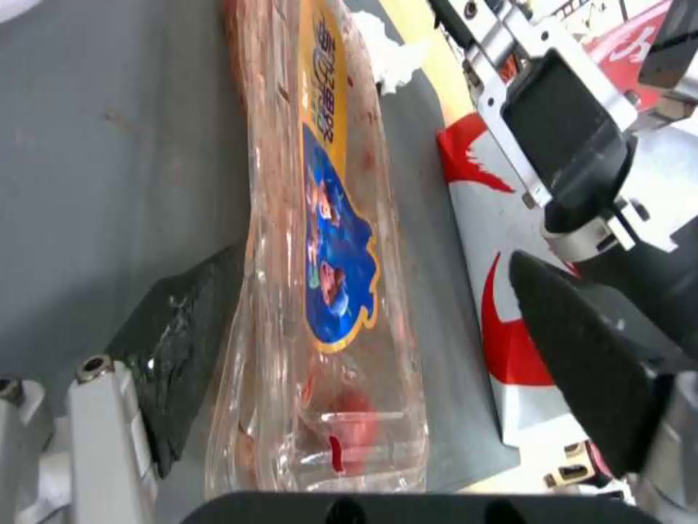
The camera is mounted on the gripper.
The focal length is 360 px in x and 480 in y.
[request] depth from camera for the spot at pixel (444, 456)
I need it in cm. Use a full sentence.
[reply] The spot at pixel (444, 456) lies at roughly 23.4 cm from the camera.
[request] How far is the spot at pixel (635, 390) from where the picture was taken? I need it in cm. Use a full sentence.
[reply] From the lens, the spot at pixel (635, 390) is about 7.4 cm away.
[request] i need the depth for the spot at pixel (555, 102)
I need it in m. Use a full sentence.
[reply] From where the picture was taken, the spot at pixel (555, 102) is about 0.131 m away.
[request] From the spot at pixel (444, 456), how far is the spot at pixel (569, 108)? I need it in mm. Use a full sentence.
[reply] From the spot at pixel (444, 456) to the spot at pixel (569, 108) it is 176 mm.
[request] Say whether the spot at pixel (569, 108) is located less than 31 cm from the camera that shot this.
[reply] yes
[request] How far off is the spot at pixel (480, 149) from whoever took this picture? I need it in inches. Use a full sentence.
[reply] The spot at pixel (480, 149) has a depth from the camera of 15.0 in.
